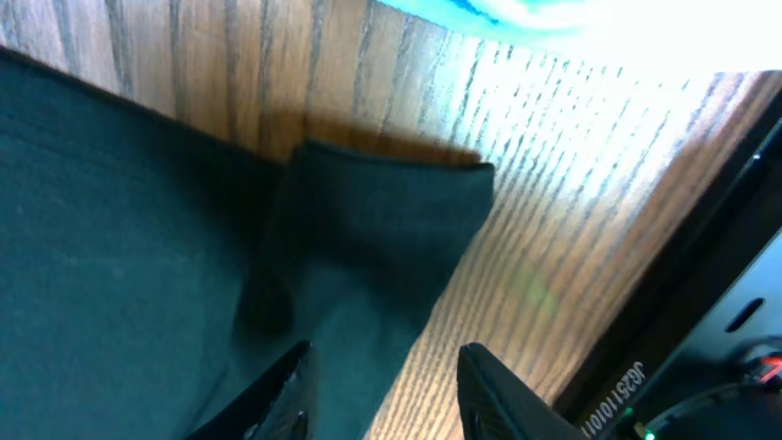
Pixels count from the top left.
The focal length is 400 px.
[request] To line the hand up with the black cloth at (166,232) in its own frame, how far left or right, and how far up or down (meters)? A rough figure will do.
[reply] Left by 0.06 m / up by 0.02 m.
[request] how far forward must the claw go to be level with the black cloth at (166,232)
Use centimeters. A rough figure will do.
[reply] Approx. 3 cm.
